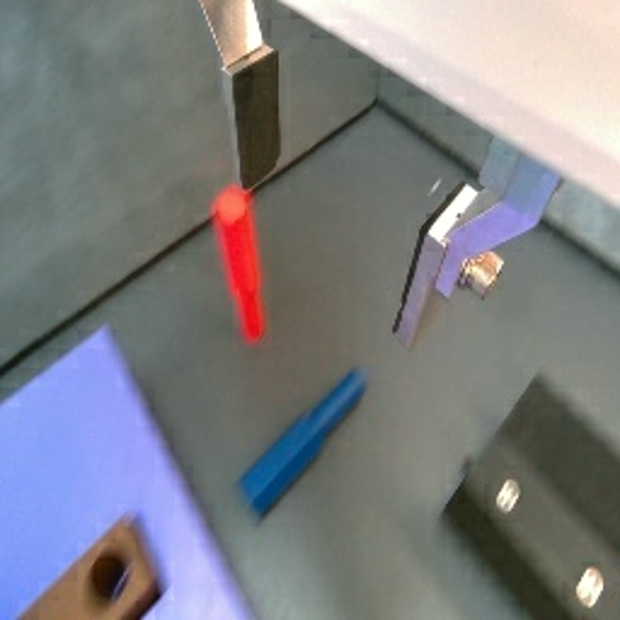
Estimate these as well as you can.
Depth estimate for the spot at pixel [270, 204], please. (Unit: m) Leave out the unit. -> 0.381
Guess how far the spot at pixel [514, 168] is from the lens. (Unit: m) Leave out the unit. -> 0.091
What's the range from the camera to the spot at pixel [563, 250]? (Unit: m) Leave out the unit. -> 0.341
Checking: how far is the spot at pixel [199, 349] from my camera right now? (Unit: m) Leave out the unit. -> 0.304
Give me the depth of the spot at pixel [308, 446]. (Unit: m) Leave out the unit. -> 0.247
